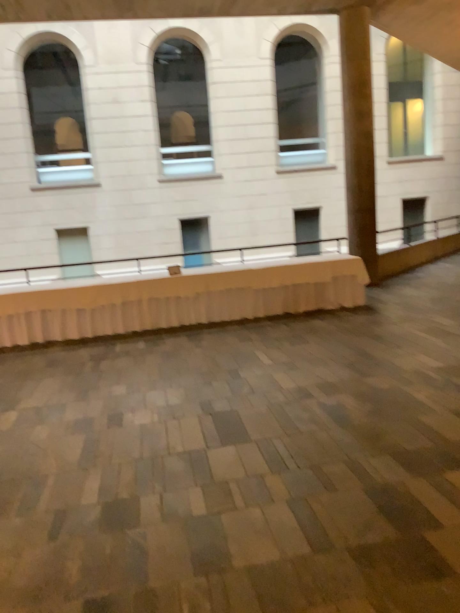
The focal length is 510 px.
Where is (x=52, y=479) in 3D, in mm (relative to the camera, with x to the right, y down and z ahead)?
(-1118, 1137, 3232)

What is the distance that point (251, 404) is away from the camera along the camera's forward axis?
4191mm

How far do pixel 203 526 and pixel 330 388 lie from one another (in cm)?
214

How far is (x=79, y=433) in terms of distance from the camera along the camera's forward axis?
3.90m

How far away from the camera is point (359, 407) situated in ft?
12.9

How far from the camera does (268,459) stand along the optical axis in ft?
10.6

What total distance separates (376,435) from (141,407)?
76.9 inches

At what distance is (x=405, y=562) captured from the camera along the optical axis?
7.19ft

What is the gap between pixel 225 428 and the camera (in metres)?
3.76

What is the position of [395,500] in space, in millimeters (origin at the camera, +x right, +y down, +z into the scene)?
(871, 1051, 2666)

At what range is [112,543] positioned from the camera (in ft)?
8.22

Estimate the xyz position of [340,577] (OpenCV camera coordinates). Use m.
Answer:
(0.47, 1.17, 2.14)

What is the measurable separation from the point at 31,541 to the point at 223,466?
1152 mm

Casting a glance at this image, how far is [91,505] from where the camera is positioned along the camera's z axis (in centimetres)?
288

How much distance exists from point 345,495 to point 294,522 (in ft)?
1.18

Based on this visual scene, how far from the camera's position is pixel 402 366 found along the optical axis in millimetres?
4789
